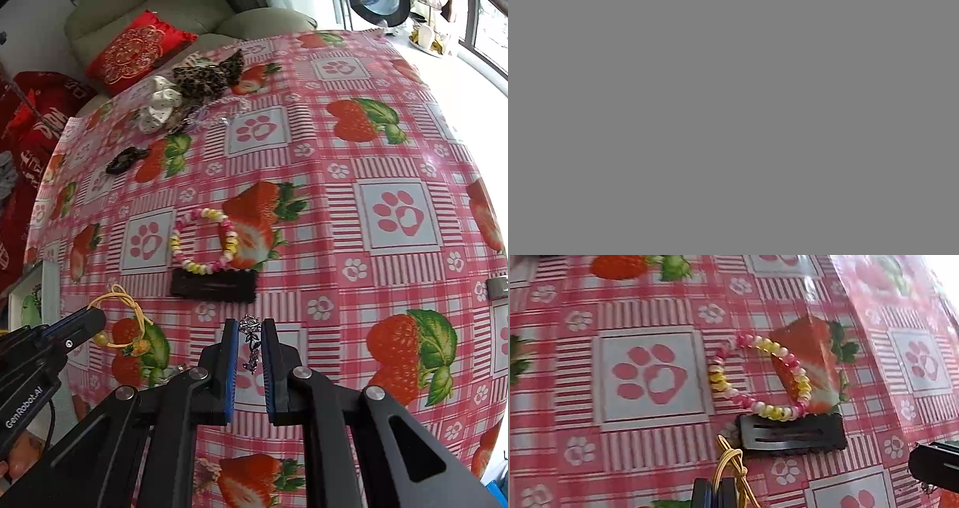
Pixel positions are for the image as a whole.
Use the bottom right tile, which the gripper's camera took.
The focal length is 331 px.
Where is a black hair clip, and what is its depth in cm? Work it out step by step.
Position in the image: (793, 436)
Edges: (790, 421), (791, 454)
Size in the image = sqrt((791 - 790)^2 + (454 - 421)^2) = 33 px
Real size: about 2.2 cm
Distance = focal length * real size / size in the image = 331 * 2.2 / 33 = 22.1 cm
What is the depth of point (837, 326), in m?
0.27
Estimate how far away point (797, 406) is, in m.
0.22
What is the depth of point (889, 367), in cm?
26.3
